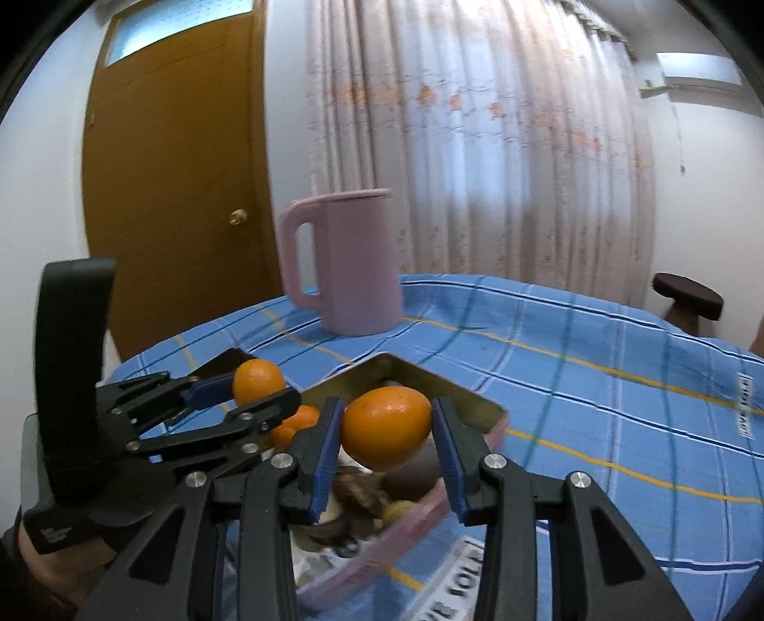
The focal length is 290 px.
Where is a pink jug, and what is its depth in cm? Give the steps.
Position in the image: (359, 298)
Opposite edges: (282, 273), (395, 258)
Size in the image = √((395 - 282)² + (273 - 258)²) = 114 px
Real size ≈ 16.6 cm
Distance = focal length × real size / size in the image = 290 × 16.6 / 114 = 42.2 cm
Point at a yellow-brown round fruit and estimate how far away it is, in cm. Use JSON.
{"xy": [388, 421], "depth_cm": 10.6}
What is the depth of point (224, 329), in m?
0.431
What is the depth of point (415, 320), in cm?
47.2
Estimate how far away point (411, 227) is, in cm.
105.9
